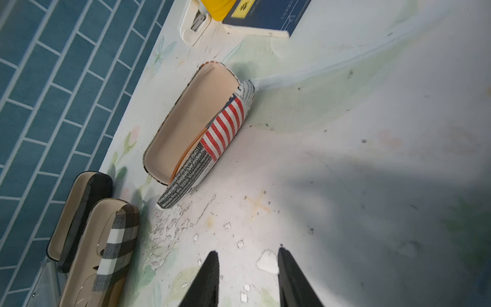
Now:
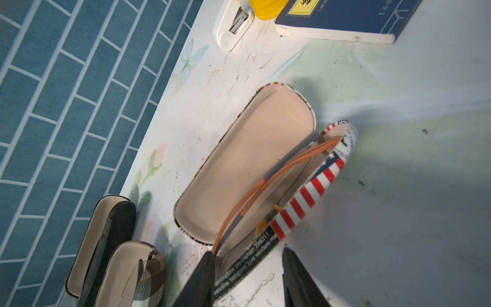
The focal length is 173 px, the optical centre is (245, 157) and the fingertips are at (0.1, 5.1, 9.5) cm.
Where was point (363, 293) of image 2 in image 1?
[262, 187]
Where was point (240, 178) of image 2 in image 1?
[191, 133]
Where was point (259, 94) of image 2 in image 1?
[201, 69]
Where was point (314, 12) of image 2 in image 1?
[246, 15]
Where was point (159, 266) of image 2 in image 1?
[133, 209]
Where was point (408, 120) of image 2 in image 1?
[292, 83]
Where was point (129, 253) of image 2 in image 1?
[106, 208]
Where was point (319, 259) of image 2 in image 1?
[242, 175]
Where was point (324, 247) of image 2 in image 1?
[245, 168]
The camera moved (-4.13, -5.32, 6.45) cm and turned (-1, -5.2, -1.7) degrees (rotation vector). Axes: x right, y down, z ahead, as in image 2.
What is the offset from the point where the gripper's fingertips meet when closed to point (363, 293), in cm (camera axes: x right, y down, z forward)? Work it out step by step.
In image 1: (262, 187)
Lens distortion: small
With the camera's turn undone = (262, 187) rotated by (1, 5.2, 1.7) degrees = (277, 185)
Shift in y = 185 − 293 = -108 px
Pixels from centre = 185 − 157 = 28 px
Depth = (focal length × move down − pixels from centre × move ahead) / shift = (173 × (-5.32) − 28 × 6.45) / (-108) = (-920.36 − 180.6) / (-108) = -1100.96 / (-108) = 10.2 cm
Right of the camera ≈ 6.9 cm
Down from the camera ≈ 7.5 cm
From the fingertips = (right, down, depth) − fingertips = (6.9, 7.5, 10.2) − (0.1, 5.1, 9.5) = (6.8, 2.4, 0.7) cm
Between the fingers? no
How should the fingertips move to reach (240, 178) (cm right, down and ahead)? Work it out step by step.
In image 1: (191, 133)
Lens distortion: small, but non-square pixels can throw off triangulation
Depth ≈ 15.6 cm
Right of the camera = (x − centre x) × depth / focal length = (240 − 245) × 15.6 / 173 = -0.5 cm
Down from the camera = (y − centre y) × depth / focal length = (178 − 157) × 15.6 / 173 = 1.9 cm
From the fingertips = (right, down, depth) − fingertips = (-0.5, 1.9, 15.6) − (0.1, 5.1, 9.5) = (-0.6, -3.2, 6.1) cm
Between the fingers? no
